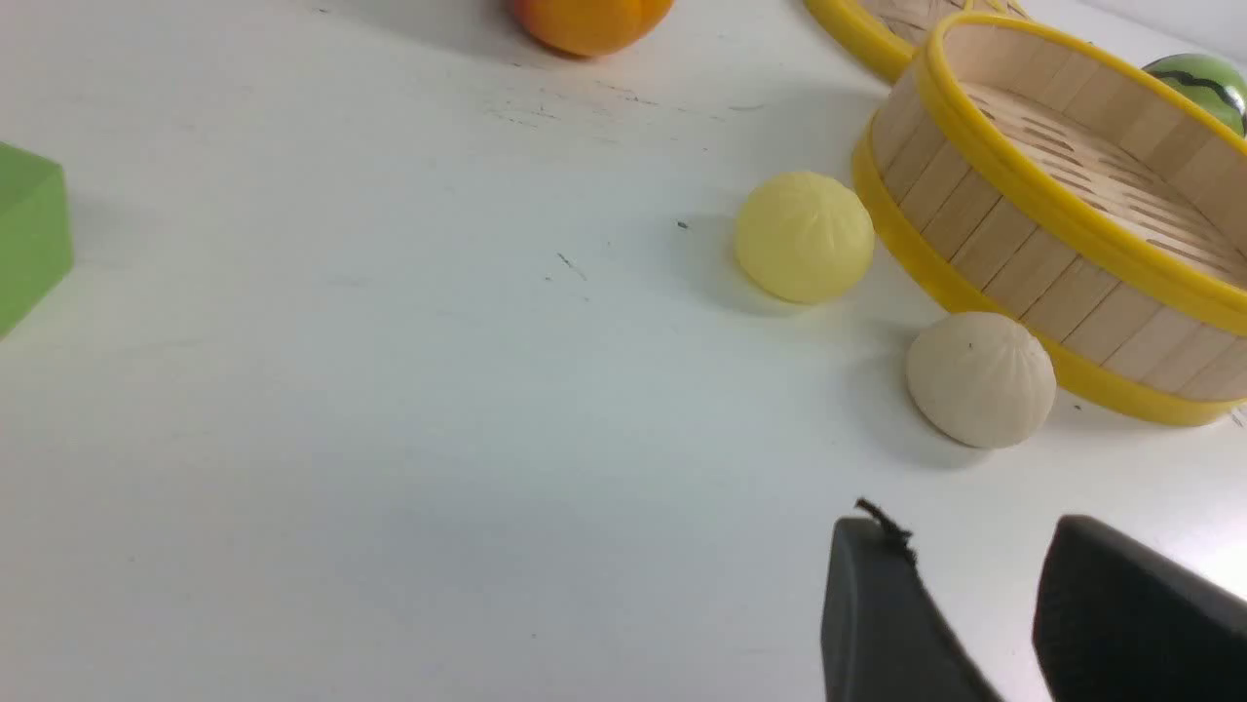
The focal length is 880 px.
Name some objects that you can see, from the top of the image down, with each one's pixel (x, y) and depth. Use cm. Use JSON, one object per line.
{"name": "green striped object", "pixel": [1212, 83], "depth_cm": 51.3}
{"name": "round bamboo basket", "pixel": [1033, 175], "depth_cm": 34.3}
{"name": "yellow round sponge", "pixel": [802, 237], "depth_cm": 31.8}
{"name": "green box", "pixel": [36, 248], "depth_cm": 21.6}

